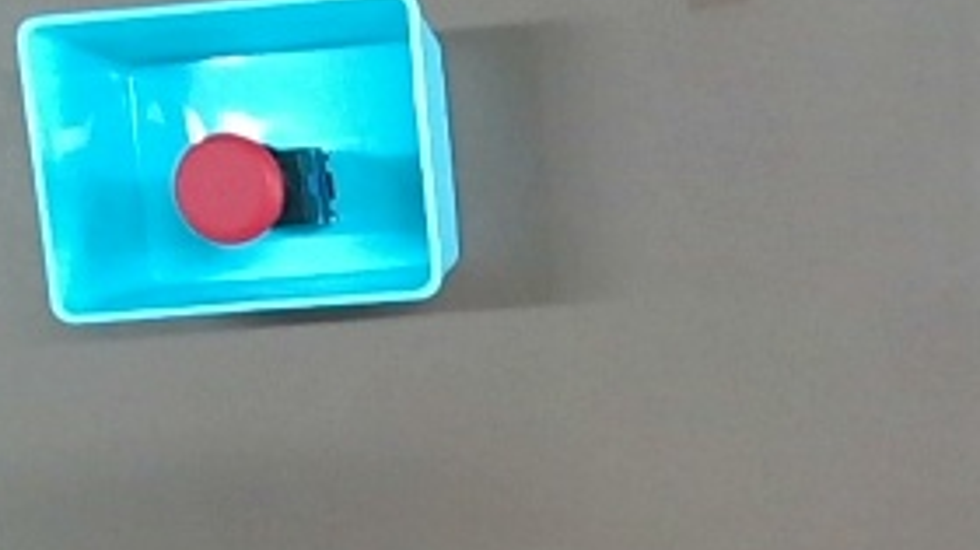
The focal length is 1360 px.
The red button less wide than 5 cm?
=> yes
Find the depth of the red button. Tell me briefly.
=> Roughly 46.7 cm from the viewpoint.
